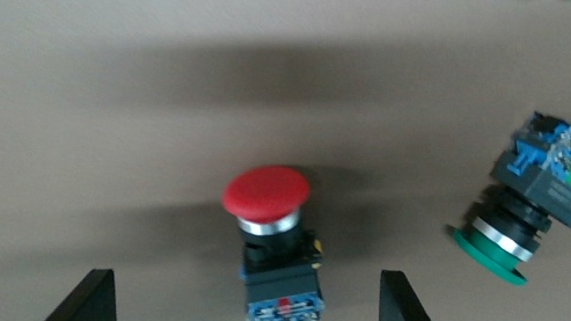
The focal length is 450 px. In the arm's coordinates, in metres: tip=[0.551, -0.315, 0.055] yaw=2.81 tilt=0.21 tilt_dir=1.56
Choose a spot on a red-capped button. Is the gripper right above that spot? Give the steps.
Red-capped button: at (264, 195)
Where the gripper would land: (247, 230)
Error right in the image ≈ 0.008 m
Error up in the image ≈ 0.014 m
Image right, in the arm's axes = (cos(yaw), sin(yaw)) = (cos(2.81), sin(2.81)) = (-0.946, 0.326)
Image up, in the arm's axes = (-sin(yaw), cos(yaw)) = (-0.326, -0.946)
Move = error right · image right + error up · image up = 0.008 · (-0.946, 0.326) + 0.014 · (-0.326, -0.946) = (-0.012, -0.011) m
New position = tip + move = (0.551, -0.315) + (-0.012, -0.011) = (0.539, -0.326) m
Distance to move = √((-0.012)² + (-0.011)²) = 0.016 m
Lined up (within 0.02 m)? 0.016 < 0.02, so yes
